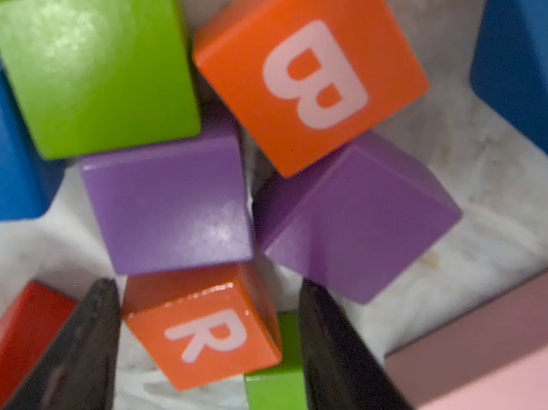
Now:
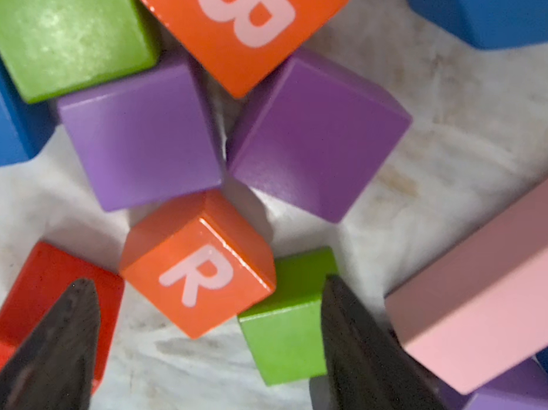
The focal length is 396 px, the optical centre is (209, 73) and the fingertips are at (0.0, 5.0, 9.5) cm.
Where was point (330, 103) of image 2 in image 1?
[384, 193]
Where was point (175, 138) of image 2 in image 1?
[207, 209]
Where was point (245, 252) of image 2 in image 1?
[261, 320]
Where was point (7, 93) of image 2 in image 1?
[20, 145]
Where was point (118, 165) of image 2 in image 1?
[139, 228]
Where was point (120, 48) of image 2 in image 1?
[162, 113]
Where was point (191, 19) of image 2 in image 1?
[250, 93]
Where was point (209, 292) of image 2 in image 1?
[214, 353]
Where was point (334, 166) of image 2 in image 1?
[373, 254]
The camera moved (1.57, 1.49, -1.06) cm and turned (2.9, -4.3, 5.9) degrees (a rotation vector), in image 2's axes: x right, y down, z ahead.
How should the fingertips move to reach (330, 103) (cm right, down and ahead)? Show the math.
In image 1: (384, 193)
Lens distortion: small
With the camera's turn undone = (384, 193) rotated by (-2.9, 4.3, -5.9) degrees = (437, 199)
Parallax in x = 437 - 330 = 107 px
Pixels from centre = 437 - 209 = 228 px
Depth = (focal length * move right - pixels from centre * move ahead) / parallax = (396 * 1.57 - 228 * (-1.06)) / 107 = (621.72 - (-241.68)) / 107 = 863.4 / 107 = 8.1 cm
Right of the camera = (x - centre x) * depth / focal length = (330 - 209) * 8.1 / 396 = 2.5 cm
Down from the camera = (y - centre y) * depth / focal length = (103 - 73) * 8.1 / 396 = 0.6 cm
From the fingertips = (right, down, depth) - fingertips = (2.5, 0.6, 8.1) - (0.0, 5.0, 9.5) = (2.5, -4.4, -1.4) cm
If I closed now, would that point be between the fingertips? no
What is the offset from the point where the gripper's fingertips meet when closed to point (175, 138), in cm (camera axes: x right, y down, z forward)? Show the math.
In image 1: (207, 209)
Lens distortion: small
With the camera's turn undone = (207, 209) rotated by (-2.9, 4.3, -5.9) degrees = (252, 230)
Parallax in y = 230 - 138 = 92 px
Pixels from centre = 230 - 73 = 157 px
Depth = (focal length * move down - pixels from centre * move ahead) / parallax = (396 * 1.49 - 157 * (-1.06)) / 92 = (590.04 - (-166.42)) / 92 = 756.46 / 92 = 8.2 cm
Right of the camera = (x - centre x) * depth / focal length = (175 - 209) * 8.2 / 396 = -0.7 cm
Down from the camera = (y - centre y) * depth / focal length = (138 - 73) * 8.2 / 396 = 1.3 cm
From the fingertips = (right, down, depth) - fingertips = (-0.7, 1.3, 8.2) - (0.0, 5.0, 9.5) = (-0.7, -3.7, -1.3) cm
If I closed now, would that point be between the fingertips? no
